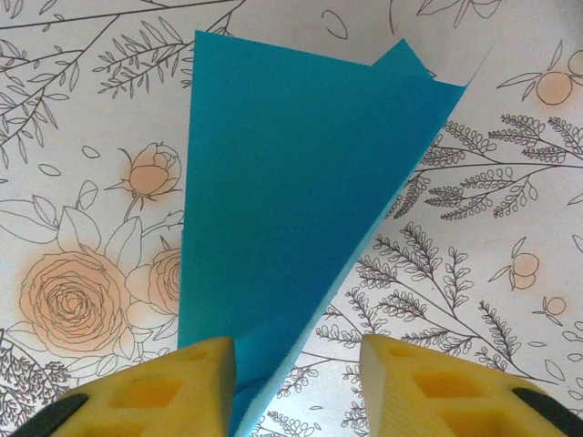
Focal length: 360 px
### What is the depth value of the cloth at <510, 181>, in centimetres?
Roughly 12.1 cm from the viewpoint.

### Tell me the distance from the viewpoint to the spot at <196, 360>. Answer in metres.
Close to 0.077 m.

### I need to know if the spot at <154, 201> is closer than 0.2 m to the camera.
yes

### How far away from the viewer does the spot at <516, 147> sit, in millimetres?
Maybe 119 mm.

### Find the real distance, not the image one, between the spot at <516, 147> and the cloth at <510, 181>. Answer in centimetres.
Roughly 1.2 cm in a straight line.

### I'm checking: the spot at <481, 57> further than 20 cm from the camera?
no

